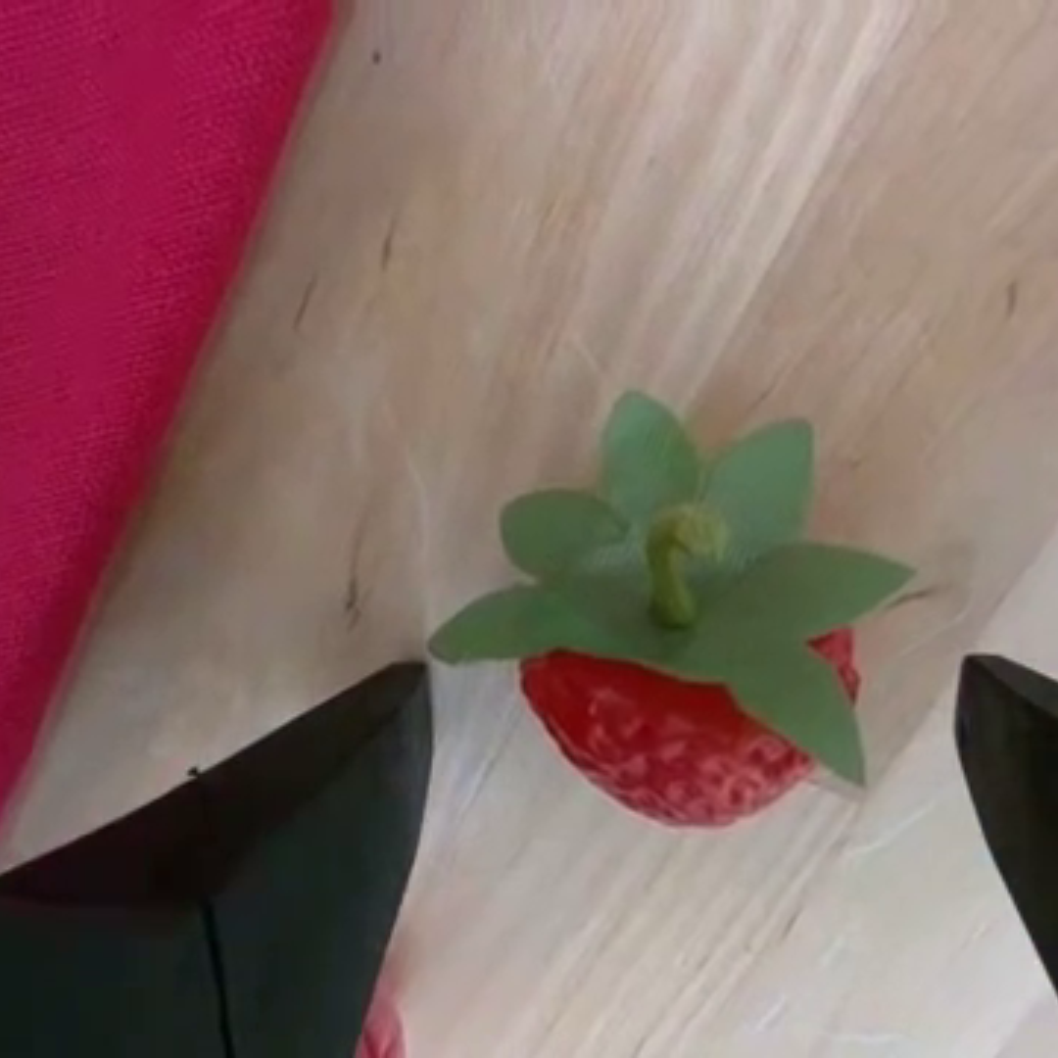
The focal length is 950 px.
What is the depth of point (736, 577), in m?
0.089
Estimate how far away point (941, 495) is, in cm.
10.9
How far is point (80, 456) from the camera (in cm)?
9.2
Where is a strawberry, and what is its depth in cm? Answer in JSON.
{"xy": [674, 692], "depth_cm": 8.0}
